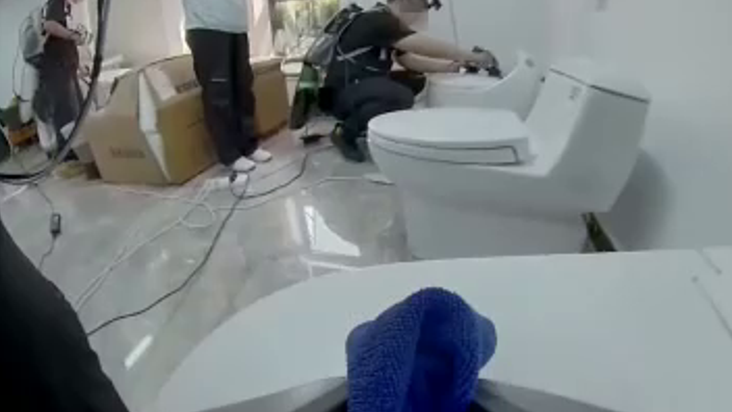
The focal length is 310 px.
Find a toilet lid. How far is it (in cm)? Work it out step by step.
Position in the image: (460, 136)
Endpoints: (369, 136), (527, 136)
Size in pixels = 527 - 369 = 158 px
Physical size ~ 42.8 cm
Distance from the camera = focal length * physical size / size in pixels = 310 * 42.8 / 158 = 84.0 cm
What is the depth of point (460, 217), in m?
0.954
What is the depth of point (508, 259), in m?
0.333
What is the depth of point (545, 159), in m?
0.789
